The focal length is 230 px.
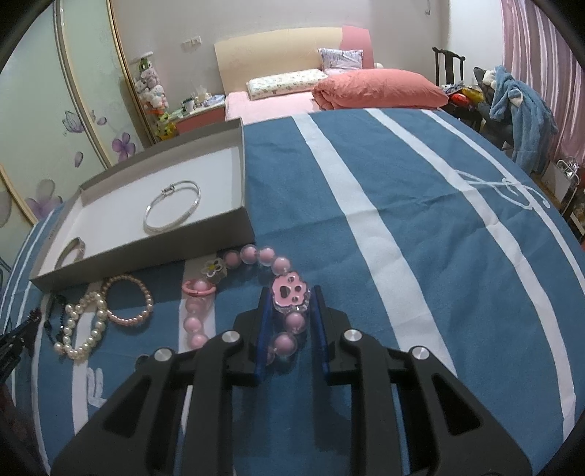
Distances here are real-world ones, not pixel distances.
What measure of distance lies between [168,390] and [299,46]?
230.6 centimetres

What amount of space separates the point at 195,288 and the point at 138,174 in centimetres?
26.6

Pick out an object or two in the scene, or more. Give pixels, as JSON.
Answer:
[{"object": "pink bead bracelet", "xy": [252, 256]}]

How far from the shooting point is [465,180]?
0.628ft

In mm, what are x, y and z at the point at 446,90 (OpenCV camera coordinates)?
(1474, -1414, 1398)

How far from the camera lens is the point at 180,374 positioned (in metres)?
0.061

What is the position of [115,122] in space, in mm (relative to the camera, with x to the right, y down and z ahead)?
(-1431, -944, 1213)

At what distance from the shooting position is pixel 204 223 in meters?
0.141

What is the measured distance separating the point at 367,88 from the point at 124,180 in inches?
42.77

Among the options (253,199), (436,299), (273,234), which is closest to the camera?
(436,299)

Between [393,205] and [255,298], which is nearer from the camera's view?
[255,298]

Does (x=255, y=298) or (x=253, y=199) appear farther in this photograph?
(x=253, y=199)

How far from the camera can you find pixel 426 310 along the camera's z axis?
0.115 m

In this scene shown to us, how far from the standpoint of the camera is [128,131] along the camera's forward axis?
1434 mm

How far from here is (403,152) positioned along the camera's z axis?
234mm

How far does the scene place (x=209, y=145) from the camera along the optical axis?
28.6 centimetres

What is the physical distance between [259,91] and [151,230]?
5.489ft

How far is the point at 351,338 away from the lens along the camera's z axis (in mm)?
75
